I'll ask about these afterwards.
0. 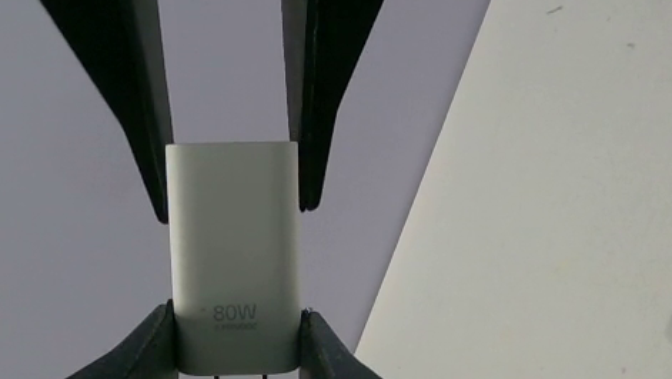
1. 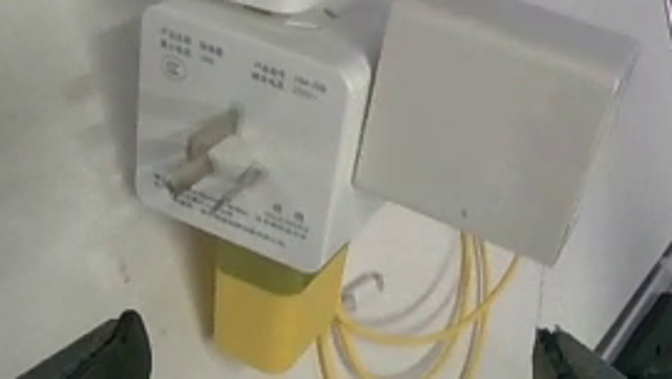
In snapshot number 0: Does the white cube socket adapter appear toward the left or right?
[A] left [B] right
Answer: [A]
